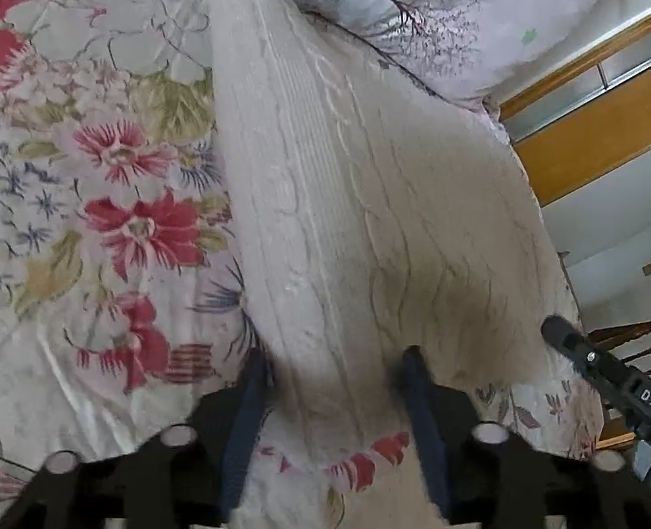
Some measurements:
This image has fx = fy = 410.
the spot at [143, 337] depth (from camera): 0.115 metres
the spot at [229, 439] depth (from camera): 0.081 metres
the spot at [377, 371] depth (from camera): 0.128 metres
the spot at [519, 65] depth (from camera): 0.379 metres
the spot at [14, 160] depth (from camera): 0.100 metres
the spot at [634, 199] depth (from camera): 2.852 metres
